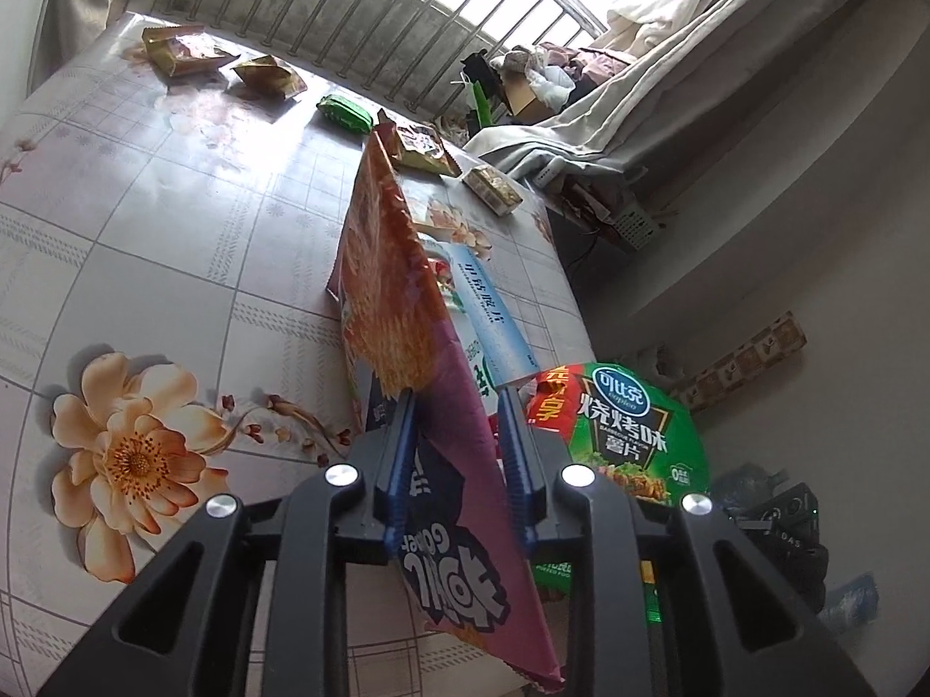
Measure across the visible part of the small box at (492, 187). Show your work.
True span ≈ 7.6 cm
Edge pixels: (473, 168), (513, 209)
Span in the image = √((513 - 473)² + (209 - 168)²) = 57 px
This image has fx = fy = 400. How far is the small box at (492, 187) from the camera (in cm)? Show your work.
Distance from the camera = focal length · true span / span in the image = 400 · 7.6 / 57 = 53.3 cm
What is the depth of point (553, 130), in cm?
115.0
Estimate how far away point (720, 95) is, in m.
0.838
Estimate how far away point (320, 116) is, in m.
0.399
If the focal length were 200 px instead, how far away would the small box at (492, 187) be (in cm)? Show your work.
Distance from the camera = focal length · true span / span in the image = 200 · 7.6 / 57 = 26.7 cm
